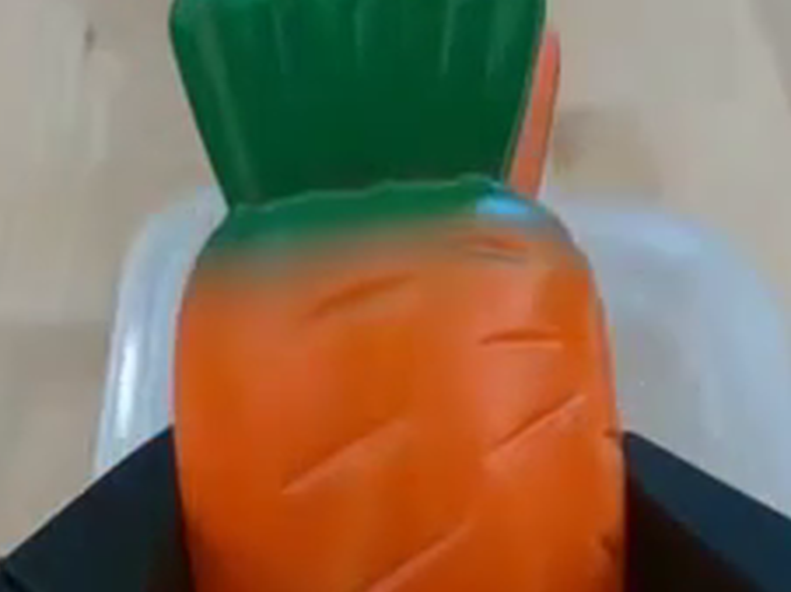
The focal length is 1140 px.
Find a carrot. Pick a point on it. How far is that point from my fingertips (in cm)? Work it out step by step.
Where the fingertips would meet: pixel (421, 493), depth ≈ 11.0 cm
Carrot: pixel (397, 425), depth ≈ 8.2 cm
Ahead = object depth - fingertip depth = 8.2 - 11.0 = -2.8 cm
Right of the fingertips ≈ -0.4 cm
Down from the fingertips ≈ -1.0 cm
Total distance = √(ahead² + right² + down²) = √((-2.8)² + (-0.4)² + (-1.0)²) = 3.0 cm
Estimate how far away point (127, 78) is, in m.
0.310
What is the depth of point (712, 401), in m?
0.220
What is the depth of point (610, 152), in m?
0.312
